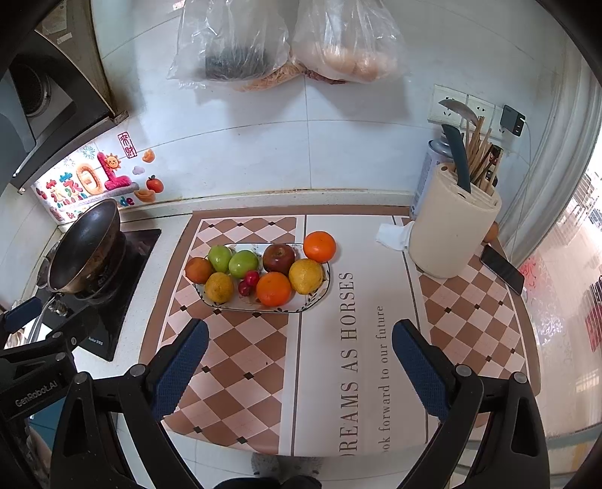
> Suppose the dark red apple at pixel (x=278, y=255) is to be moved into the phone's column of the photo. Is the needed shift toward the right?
Yes.
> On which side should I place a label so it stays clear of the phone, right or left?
Left.
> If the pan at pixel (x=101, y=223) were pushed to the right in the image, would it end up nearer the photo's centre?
Yes.
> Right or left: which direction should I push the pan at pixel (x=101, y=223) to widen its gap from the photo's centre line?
Left.
